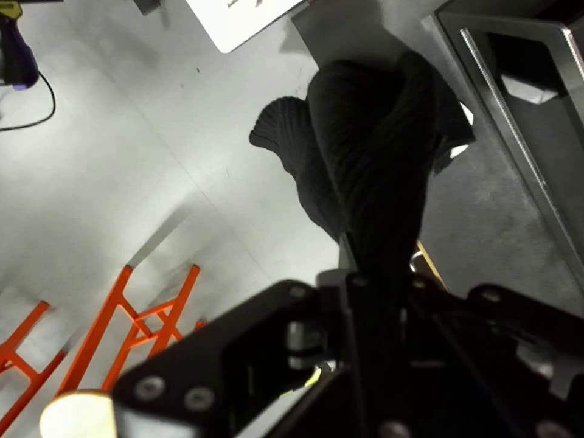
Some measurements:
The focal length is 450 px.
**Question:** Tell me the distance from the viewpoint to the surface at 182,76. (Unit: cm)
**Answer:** I'd estimate 149.7 centimeters.

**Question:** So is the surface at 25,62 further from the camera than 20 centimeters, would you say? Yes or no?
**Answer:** Yes

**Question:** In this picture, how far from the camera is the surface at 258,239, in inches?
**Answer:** Estimated at 70.2 inches.

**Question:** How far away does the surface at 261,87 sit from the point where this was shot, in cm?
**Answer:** The camera is 150.9 centimeters from the surface at 261,87.

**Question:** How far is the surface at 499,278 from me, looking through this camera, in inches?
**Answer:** It's 29.3 inches away.

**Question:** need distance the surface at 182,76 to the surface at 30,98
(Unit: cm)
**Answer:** That's roughly 54.2 centimeters.

